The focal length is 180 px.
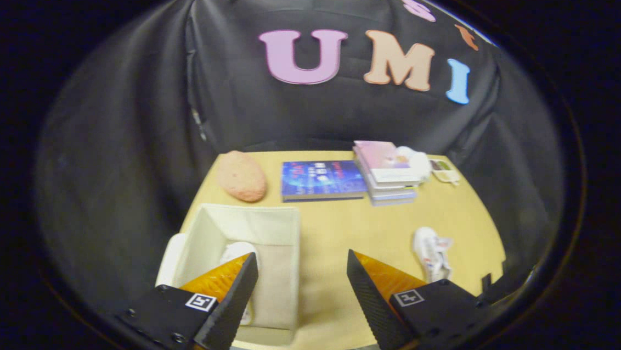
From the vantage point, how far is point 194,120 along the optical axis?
2.141 feet

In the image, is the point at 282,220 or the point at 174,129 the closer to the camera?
the point at 282,220

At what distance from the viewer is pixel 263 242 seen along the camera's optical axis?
393 millimetres

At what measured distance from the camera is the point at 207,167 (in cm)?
78.6

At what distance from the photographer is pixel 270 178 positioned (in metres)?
0.616

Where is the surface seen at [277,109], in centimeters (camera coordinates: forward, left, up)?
(71.5, 13.8, 32.2)

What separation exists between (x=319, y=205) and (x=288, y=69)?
595mm

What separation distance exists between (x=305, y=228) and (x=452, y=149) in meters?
1.007

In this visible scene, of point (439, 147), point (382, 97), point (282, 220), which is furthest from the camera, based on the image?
point (439, 147)

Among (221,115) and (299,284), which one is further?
(221,115)

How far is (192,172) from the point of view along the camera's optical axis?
70.8 cm

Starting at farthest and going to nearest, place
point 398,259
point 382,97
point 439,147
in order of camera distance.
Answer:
point 439,147
point 382,97
point 398,259

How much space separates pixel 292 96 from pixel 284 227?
596 mm

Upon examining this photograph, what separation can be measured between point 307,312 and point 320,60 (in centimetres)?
90.1

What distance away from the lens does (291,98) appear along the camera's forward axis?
0.684 metres

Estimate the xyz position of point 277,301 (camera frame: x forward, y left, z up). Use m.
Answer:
(0.288, 0.067, -0.307)

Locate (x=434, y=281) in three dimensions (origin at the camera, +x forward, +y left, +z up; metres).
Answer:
(0.289, -0.316, -0.291)

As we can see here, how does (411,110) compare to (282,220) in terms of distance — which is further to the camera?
(411,110)

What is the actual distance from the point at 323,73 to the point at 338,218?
0.617 m

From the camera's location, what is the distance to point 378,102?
2.289ft

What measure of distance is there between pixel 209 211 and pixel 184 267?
0.143 metres

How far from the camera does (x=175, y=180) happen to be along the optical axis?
62.6 cm

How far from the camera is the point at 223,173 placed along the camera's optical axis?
50.0cm
